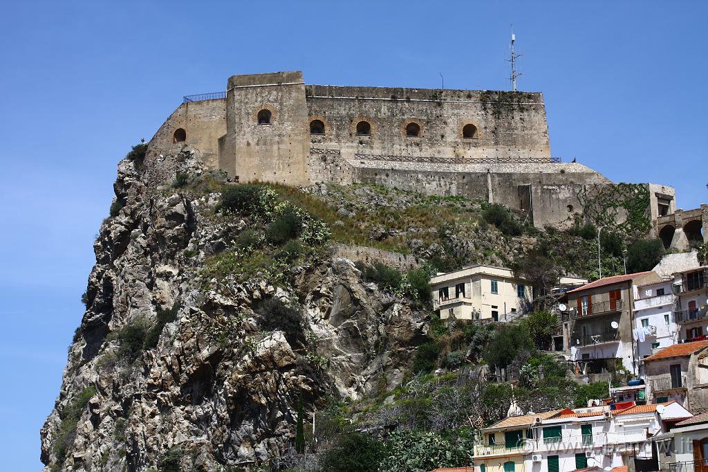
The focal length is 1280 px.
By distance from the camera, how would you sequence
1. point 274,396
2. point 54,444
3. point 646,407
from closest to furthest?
point 646,407
point 274,396
point 54,444

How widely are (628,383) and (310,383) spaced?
15.6 metres

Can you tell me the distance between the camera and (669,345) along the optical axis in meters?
55.2

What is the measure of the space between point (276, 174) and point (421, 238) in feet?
32.2

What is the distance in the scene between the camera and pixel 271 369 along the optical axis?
60.9 metres

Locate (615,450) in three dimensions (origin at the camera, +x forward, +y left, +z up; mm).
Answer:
(46812, -9554, -7858)

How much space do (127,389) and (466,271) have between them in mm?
18840

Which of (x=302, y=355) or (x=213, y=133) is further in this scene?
(x=213, y=133)

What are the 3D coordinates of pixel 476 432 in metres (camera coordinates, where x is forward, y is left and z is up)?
(53.72, -5.15, -8.26)

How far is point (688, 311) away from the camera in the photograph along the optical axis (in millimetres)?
56312

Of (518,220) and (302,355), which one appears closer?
(302,355)

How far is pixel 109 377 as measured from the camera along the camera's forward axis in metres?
69.8

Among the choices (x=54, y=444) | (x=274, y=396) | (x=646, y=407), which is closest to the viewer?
(x=646, y=407)

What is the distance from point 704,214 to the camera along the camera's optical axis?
72188mm

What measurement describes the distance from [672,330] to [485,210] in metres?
20.6

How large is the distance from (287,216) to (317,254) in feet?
10.2

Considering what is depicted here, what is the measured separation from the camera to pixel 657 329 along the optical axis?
56844 millimetres

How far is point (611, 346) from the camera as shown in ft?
190

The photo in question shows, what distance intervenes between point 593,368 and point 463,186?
22148mm

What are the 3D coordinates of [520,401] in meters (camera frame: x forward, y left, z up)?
(55.03, -7.15, -7.10)

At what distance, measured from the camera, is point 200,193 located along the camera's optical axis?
7306 centimetres

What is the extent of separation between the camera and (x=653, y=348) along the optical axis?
185 ft

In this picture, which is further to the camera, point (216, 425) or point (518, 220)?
point (518, 220)
